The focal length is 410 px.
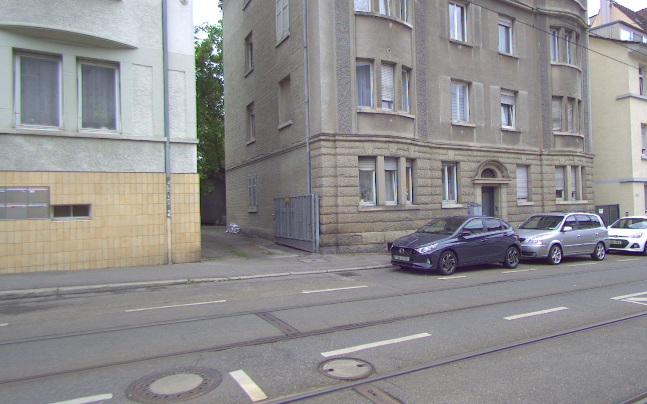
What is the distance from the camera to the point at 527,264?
11.5 m

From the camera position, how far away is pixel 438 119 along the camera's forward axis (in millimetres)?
15848

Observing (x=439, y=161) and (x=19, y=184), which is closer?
(x=19, y=184)

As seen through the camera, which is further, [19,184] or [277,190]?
[277,190]

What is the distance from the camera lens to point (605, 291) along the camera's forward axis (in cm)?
754

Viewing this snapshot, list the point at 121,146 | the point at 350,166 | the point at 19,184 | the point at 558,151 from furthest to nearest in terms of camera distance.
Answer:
1. the point at 558,151
2. the point at 350,166
3. the point at 121,146
4. the point at 19,184

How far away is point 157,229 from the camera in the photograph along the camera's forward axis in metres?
10.6

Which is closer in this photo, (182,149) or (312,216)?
(182,149)

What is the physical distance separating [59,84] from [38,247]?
11.7ft

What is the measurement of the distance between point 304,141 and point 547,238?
828cm

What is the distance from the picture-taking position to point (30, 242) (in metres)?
9.35

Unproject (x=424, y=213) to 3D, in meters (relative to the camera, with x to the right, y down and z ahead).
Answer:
(3.80, 0.40, 15.22)

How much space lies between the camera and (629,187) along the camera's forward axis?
71.6ft

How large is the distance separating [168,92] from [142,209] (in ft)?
9.81

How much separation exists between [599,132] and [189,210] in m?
23.6

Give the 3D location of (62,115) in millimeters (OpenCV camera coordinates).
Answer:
(-5972, -1910, 9691)

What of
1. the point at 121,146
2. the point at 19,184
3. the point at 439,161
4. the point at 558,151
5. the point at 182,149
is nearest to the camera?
the point at 19,184

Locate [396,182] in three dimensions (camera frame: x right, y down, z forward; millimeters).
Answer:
(2589, -670, 14310)

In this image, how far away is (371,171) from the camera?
14058mm

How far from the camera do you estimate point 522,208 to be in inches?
715

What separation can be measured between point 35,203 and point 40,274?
1.60 meters

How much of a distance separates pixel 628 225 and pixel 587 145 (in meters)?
6.90

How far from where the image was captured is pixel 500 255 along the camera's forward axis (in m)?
11.2
